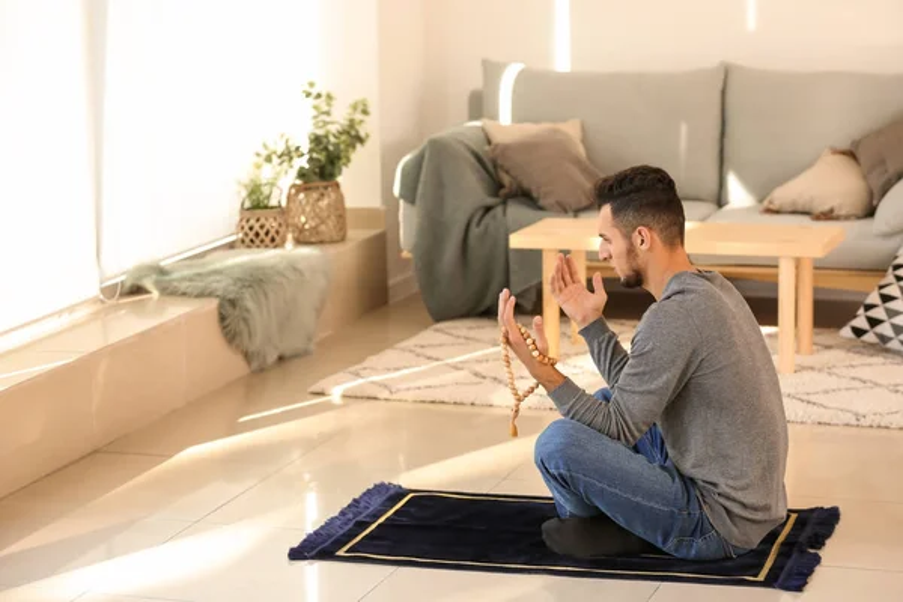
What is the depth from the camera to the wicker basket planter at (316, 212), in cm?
608.2
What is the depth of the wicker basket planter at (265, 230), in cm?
587.9
